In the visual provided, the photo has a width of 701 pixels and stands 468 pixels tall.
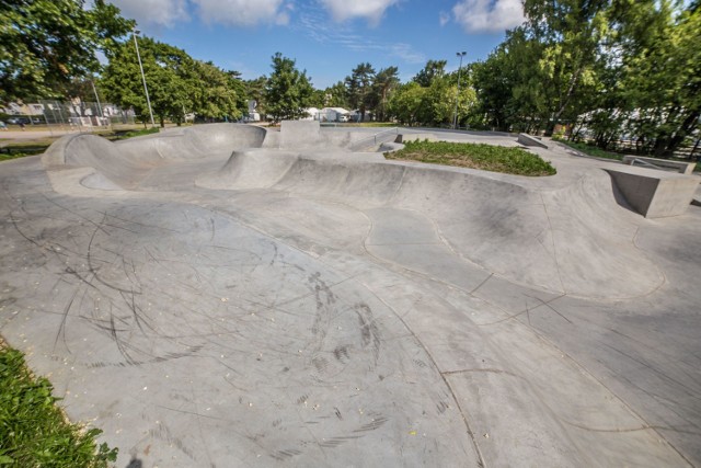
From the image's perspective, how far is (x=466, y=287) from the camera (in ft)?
22.2

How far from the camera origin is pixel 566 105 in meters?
25.9

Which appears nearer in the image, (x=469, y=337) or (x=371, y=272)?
(x=469, y=337)

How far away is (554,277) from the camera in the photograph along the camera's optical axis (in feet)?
23.3

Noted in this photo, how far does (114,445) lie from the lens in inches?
108

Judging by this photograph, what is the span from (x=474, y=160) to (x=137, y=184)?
1695 cm

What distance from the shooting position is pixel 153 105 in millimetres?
33062

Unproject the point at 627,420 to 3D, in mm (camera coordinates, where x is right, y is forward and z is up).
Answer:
(3941, 4020, -2653)

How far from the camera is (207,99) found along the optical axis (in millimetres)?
45312

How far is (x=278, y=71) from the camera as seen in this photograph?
139ft

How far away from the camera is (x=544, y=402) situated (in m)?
3.84

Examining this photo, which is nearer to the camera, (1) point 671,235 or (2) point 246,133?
(1) point 671,235

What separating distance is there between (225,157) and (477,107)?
111ft

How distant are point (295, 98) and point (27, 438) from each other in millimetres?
46991

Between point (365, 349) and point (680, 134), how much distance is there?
96.0 feet

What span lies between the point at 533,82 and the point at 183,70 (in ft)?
150

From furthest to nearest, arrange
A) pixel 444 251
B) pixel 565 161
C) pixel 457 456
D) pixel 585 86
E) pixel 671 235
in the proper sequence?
pixel 585 86 → pixel 565 161 → pixel 671 235 → pixel 444 251 → pixel 457 456

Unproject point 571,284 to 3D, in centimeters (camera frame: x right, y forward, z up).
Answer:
(545, 697, -124)

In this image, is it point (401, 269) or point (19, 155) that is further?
point (19, 155)

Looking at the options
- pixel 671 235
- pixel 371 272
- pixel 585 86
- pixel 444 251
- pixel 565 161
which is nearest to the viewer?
pixel 371 272

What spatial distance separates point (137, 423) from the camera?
116 inches

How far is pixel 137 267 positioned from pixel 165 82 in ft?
123

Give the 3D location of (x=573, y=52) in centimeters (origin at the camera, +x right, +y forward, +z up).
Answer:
(1816, 2298, 1481)
